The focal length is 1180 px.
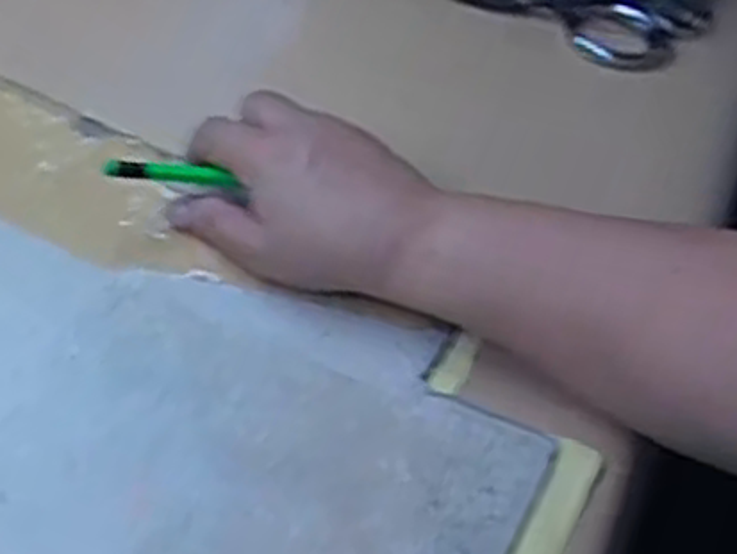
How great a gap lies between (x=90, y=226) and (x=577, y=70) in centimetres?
26.1

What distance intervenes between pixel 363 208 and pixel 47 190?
0.138 meters

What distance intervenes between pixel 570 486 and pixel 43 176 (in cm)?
25.1

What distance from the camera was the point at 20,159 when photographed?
1.659 ft

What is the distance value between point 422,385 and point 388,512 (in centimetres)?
5.7

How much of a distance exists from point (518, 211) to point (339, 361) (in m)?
0.090

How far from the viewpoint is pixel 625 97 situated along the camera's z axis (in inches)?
24.30

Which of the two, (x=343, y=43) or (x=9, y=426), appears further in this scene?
(x=343, y=43)

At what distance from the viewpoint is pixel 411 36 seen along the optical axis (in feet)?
1.991

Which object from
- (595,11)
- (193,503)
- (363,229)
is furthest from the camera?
(595,11)

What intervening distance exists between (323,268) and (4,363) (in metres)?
0.131

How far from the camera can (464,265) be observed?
0.450 meters

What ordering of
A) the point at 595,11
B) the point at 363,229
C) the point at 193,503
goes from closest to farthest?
the point at 193,503 → the point at 363,229 → the point at 595,11

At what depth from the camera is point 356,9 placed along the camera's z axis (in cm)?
61.0

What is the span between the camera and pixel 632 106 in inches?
24.60

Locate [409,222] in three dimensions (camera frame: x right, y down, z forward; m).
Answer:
(0.016, -0.021, 0.459)

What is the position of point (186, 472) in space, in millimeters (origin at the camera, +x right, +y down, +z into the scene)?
(-67, 72, 428)

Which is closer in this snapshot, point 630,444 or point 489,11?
point 630,444

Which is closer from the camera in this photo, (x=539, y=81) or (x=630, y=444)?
(x=630, y=444)

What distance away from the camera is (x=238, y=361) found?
46.0 centimetres

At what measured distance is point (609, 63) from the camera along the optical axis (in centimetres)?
59.8

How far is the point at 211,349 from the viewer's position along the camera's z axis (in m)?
0.463

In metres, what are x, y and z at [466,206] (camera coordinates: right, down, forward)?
(0.037, -0.027, 0.460)
